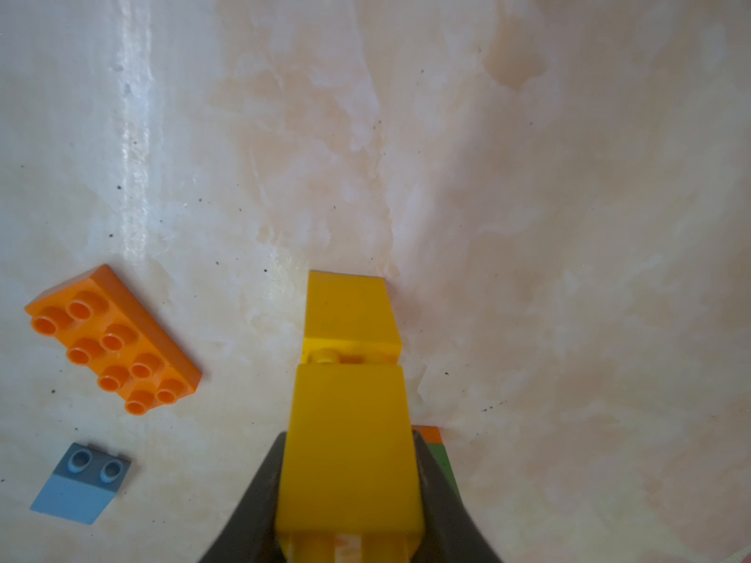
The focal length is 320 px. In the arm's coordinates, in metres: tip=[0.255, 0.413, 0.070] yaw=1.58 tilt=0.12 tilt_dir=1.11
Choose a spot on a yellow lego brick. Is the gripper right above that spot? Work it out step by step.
Yellow lego brick: pixel (350, 489)
Spot straight below the gripper: (332, 322)
Error right in the image: about -0.002 m
Error up in the image: about 0.023 m (measured parallel to the ground, though from here the point appears below the landing spot)
Image right, in the arm's axes = (cos(yaw), sin(yaw)) = (cos(1.58), sin(1.58)) = (-0.009, 1.000)
Image up, in the arm's axes = (-sin(yaw), cos(yaw)) = (-1.000, -0.009)
Move = error right * image right + error up * image up = -0.002 * (-0.009, 1.000) + 0.023 * (-1.000, -0.009) = (-0.023, -0.002) m
Goal = tip + move = (0.255, 0.413) + (-0.023, -0.002) = (0.232, 0.411) m
Length of the move = sqrt((-0.023)^2 + (-0.002)^2) = 0.023 m
Lined up (within 0.02 m)? 0.023 >= 0.02, so no
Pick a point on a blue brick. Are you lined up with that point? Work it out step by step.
Blue brick: pixel (81, 487)
Spot straight below the gripper: (332, 322)
Error right in the image: about -0.135 m
Error up in the image: about -0.083 m
Image right, in the arm's axes = (cos(yaw), sin(yaw)) = (cos(1.58), sin(1.58)) = (-0.009, 1.000)
Image up, in the arm's axes = (-sin(yaw), cos(yaw)) = (-1.000, -0.009)
Move = error right * image right + error up * image up = -0.135 * (-0.009, 1.000) + (-0.083) * (-1.000, -0.009) = (0.084, -0.134) m
Goal = tip + move = (0.255, 0.413) + (0.084, -0.134) = (0.339, 0.279) m
Length of the move = sqrt(0.084^2 + (-0.134)^2) = 0.158 m
Lined up (within 0.02 m)? 0.158 >= 0.02, so no
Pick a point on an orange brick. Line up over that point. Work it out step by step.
Orange brick: pixel (87, 311)
Spot straight below the gripper: (332, 322)
Error right in the image: about -0.094 m
Error up in the image: about 0.019 m
Image right, in the arm's axes = (cos(yaw), sin(yaw)) = (cos(1.58), sin(1.58)) = (-0.009, 1.000)
Image up, in the arm's axes = (-sin(yaw), cos(yaw)) = (-1.000, -0.009)
Move = error right * image right + error up * image up = -0.094 * (-0.009, 1.000) + 0.019 * (-1.000, -0.009) = (-0.018, -0.094) m
Goal = tip + move = (0.255, 0.413) + (-0.018, -0.094) = (0.237, 0.319) m
Length of the move = sqrt((-0.018)^2 + (-0.094)^2) = 0.096 m
Lined up to begin with (within 0.02 m)? 0.096 >= 0.02, so no
